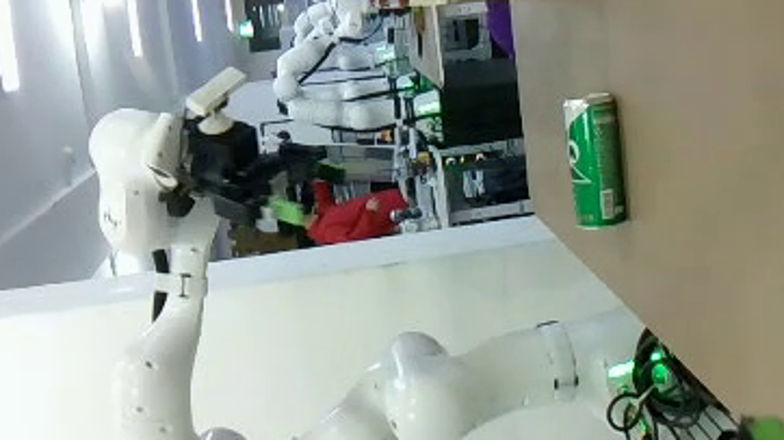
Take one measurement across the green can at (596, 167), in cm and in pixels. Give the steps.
Real span ≈ 12.7 cm
Edge pixels: (589, 96), (603, 226)
Span in the image = √((603 - 589)² + (226 - 96)²) = 131 px
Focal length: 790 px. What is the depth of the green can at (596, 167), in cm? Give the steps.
Distance from the camera = focal length × real span / span in the image = 790 × 12.7 / 131 = 76.6 cm
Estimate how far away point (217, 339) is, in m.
1.761
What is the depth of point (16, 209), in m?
2.589
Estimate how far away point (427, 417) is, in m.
0.949
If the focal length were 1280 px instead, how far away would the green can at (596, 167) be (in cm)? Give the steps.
Distance from the camera = focal length × real span / span in the image = 1280 × 12.7 / 131 = 124.1 cm
